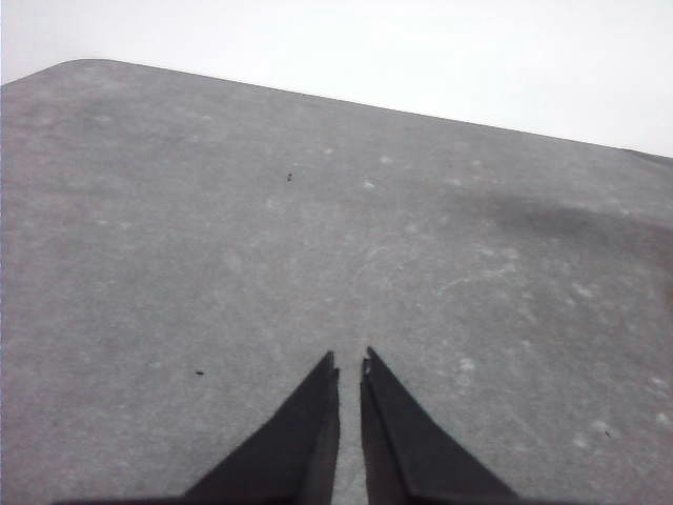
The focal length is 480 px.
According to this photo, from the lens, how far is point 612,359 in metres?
0.314

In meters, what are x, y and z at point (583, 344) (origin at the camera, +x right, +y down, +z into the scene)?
(0.156, 0.062, 0.322)

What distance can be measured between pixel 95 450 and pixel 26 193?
0.247 meters

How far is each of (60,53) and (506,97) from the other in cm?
64.3

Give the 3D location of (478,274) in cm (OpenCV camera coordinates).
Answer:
(10.1, 1.7, 37.4)

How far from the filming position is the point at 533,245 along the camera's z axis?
1.393 feet

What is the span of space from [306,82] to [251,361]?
0.526 m

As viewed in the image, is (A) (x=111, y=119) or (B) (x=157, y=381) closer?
(B) (x=157, y=381)

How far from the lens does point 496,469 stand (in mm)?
232

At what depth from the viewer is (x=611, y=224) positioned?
1.595ft

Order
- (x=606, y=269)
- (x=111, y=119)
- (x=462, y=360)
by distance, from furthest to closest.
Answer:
1. (x=111, y=119)
2. (x=606, y=269)
3. (x=462, y=360)

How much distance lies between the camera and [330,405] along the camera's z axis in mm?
96

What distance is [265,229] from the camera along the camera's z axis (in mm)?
378

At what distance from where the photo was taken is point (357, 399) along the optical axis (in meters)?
0.254

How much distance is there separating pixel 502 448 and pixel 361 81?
0.565m

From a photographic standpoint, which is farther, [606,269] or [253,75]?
[253,75]

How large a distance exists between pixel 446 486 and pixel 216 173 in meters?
0.415

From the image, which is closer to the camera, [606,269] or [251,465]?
[251,465]

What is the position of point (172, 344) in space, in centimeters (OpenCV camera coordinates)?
(-9.8, 5.1, 26.6)

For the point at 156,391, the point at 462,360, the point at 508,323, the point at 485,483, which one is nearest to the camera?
the point at 485,483

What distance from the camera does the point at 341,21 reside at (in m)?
0.646

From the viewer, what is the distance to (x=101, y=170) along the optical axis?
0.414 m

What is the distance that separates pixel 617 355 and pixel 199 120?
1.552ft
